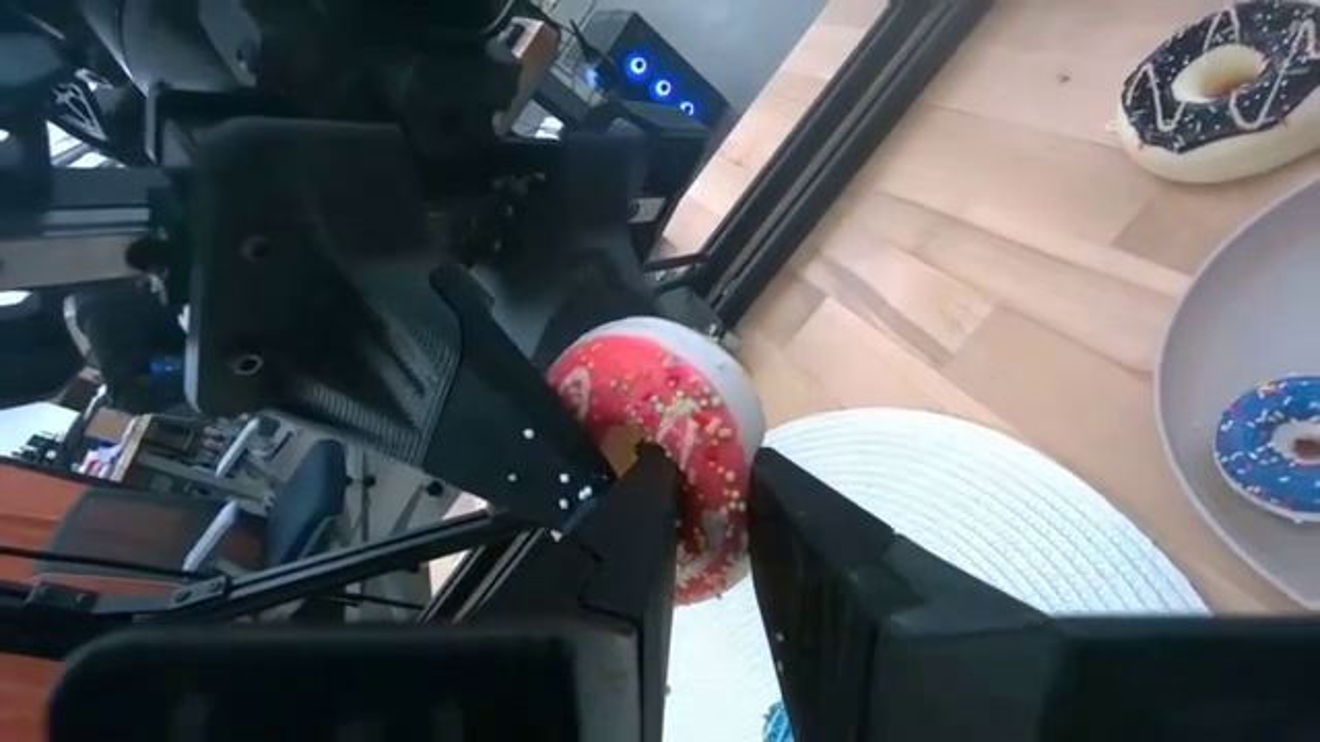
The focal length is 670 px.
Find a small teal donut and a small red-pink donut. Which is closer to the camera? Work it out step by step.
Small teal donut: at (1267, 435), depth ≈ 22.4 cm
Small red-pink donut: at (644, 378), depth ≈ 10.7 cm
Compare the depths: 10.7 < 22.4
Closer: small red-pink donut
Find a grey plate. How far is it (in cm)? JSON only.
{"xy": [1244, 330], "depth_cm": 24.7}
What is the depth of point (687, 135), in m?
0.192
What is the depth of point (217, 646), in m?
0.034
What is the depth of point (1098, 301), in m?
0.305
